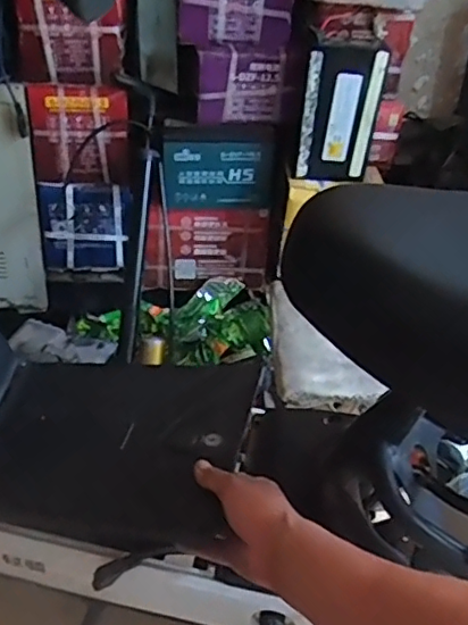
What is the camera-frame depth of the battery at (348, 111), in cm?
115.3
